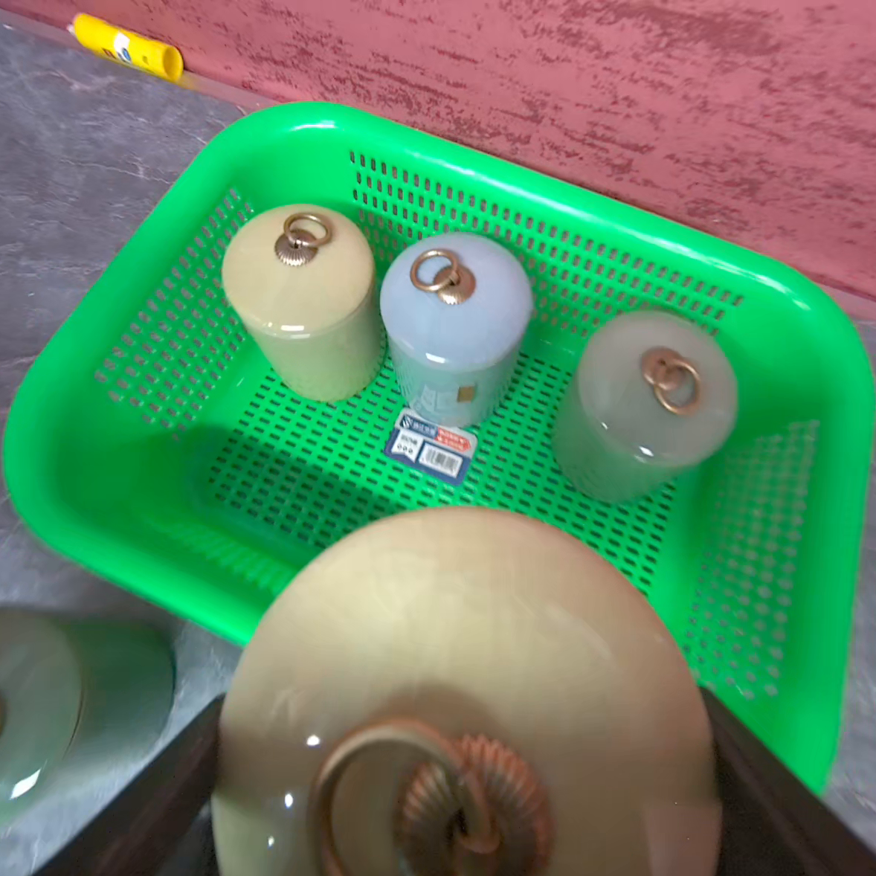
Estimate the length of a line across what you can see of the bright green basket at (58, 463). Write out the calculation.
Real size ~ 37.9 cm
Edges: (68, 317), (862, 522)
Size in the image = sqrt((862 - 68)**2 + (522 - 317)**2) = 820 px
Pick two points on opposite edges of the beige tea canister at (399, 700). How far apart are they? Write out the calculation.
Real size ~ 7.6 cm
Edges: (227, 700), (703, 700)
Size in the image = 703 - 227 = 476 px
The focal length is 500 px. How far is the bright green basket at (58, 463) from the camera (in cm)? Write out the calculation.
Depth = focal length * real size / size in the image = 500 * 37.9 / 820 = 23.1 cm
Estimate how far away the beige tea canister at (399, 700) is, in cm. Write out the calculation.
Depth = focal length * real size / size in the image = 500 * 7.6 / 476 = 8.0 cm
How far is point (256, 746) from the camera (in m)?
0.08
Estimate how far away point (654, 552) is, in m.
0.31
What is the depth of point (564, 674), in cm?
7.5
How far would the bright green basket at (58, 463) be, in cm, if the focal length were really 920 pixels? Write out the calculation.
Depth = focal length * real size / size in the image = 920 * 37.9 / 820 = 42.5 cm
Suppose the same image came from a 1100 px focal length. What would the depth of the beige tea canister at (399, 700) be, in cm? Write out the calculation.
Depth = focal length * real size / size in the image = 1100 * 7.6 / 476 = 17.6 cm
